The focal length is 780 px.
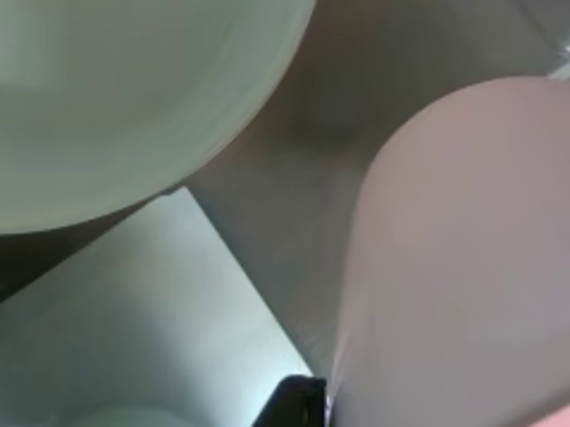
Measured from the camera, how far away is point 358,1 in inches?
7.96

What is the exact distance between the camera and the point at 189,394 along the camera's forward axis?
0.205 metres

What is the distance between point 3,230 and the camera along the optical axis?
5.44 inches

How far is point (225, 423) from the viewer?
205 mm

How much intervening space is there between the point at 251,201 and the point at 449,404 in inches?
5.47

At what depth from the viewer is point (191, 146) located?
0.146m

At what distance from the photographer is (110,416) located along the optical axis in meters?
0.197

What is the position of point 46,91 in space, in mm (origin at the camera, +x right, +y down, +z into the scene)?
(-57, -29, 185)

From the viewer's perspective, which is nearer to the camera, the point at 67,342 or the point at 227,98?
the point at 227,98

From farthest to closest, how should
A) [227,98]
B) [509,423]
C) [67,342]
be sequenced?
[67,342] → [227,98] → [509,423]

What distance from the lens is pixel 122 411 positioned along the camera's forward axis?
7.93 inches

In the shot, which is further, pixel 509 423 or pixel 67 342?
pixel 67 342

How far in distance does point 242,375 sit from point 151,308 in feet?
0.095

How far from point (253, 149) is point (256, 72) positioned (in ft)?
0.191

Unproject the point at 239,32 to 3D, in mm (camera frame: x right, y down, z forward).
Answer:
(-10, -40, 169)

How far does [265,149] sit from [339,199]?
0.023 m

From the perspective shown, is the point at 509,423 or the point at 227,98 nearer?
the point at 509,423

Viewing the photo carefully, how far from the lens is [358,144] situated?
0.665 ft

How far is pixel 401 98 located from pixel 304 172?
0.106 ft

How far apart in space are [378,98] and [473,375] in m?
0.142

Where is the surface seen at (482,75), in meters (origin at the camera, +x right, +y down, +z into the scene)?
(0.053, -0.037, 0.201)

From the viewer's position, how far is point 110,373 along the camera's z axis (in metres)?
0.204

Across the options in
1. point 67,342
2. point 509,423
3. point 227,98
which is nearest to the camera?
point 509,423
